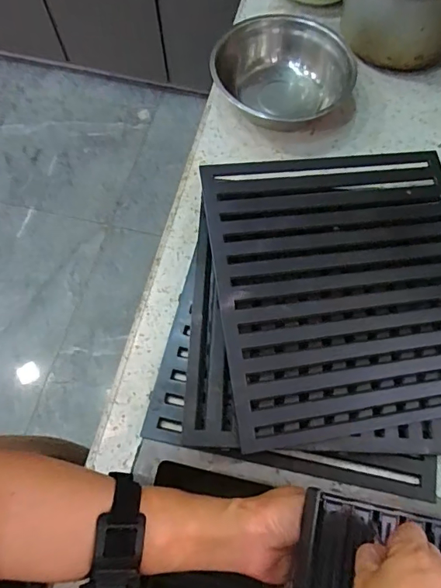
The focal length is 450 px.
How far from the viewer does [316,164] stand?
58.9cm

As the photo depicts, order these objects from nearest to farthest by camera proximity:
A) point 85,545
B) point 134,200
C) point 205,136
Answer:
1. point 85,545
2. point 205,136
3. point 134,200

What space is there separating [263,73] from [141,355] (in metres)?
0.517

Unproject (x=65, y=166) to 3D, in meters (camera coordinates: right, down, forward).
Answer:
(-0.542, -0.455, 1.622)

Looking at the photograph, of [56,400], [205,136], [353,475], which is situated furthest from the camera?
[56,400]

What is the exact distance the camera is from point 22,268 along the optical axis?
1.471 metres

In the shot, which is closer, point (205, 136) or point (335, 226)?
point (335, 226)

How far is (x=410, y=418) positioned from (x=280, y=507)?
198mm

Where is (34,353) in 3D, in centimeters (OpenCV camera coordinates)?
(-54.7, 17.3, 139.1)

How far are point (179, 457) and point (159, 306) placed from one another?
18.3 cm

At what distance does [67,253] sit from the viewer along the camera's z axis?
1.510 metres

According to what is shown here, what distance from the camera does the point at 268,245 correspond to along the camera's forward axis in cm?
54.7

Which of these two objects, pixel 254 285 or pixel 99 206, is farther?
pixel 99 206

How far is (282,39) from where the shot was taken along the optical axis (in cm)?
71.8

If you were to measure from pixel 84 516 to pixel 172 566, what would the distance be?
0.291ft

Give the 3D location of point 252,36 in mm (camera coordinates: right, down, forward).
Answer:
(54, -421, 718)

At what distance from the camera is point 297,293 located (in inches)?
20.92

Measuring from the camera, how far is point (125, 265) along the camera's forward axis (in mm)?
1465

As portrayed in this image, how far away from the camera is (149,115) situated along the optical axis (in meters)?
1.675

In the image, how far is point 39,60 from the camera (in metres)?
1.697

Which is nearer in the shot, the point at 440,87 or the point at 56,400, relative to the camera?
the point at 440,87

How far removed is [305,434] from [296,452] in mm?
36

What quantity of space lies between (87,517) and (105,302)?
111.4 centimetres
